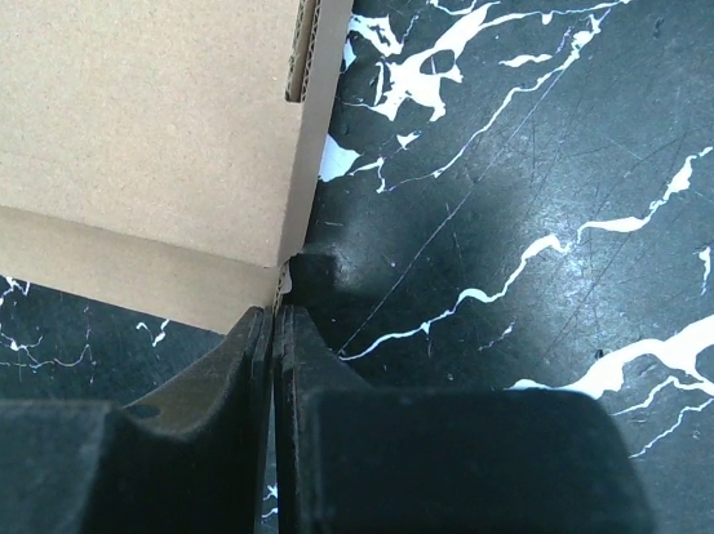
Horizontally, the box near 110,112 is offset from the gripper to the left.
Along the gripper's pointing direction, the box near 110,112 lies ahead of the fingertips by 27 mm.
